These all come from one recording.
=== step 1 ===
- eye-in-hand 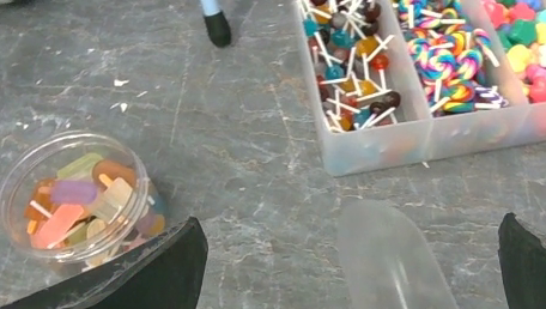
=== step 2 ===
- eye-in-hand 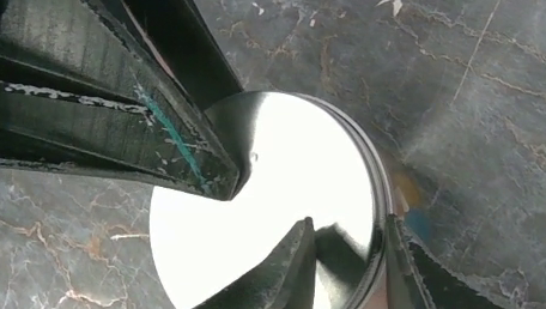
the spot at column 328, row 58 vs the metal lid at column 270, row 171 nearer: The metal lid at column 270, row 171
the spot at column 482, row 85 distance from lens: 20 centimetres
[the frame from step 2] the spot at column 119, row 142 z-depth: 16 centimetres
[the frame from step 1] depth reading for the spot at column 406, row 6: 43 centimetres
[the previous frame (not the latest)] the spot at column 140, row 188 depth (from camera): 33 centimetres
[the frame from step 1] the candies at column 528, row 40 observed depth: 38 centimetres
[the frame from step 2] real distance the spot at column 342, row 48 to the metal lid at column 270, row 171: 10 centimetres
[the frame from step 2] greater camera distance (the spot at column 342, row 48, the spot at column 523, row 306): The spot at column 342, row 48
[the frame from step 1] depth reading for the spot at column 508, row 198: 36 centimetres
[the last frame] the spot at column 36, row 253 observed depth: 31 centimetres
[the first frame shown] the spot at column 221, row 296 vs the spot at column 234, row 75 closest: The spot at column 221, row 296
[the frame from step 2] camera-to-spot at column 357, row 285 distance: 14 centimetres
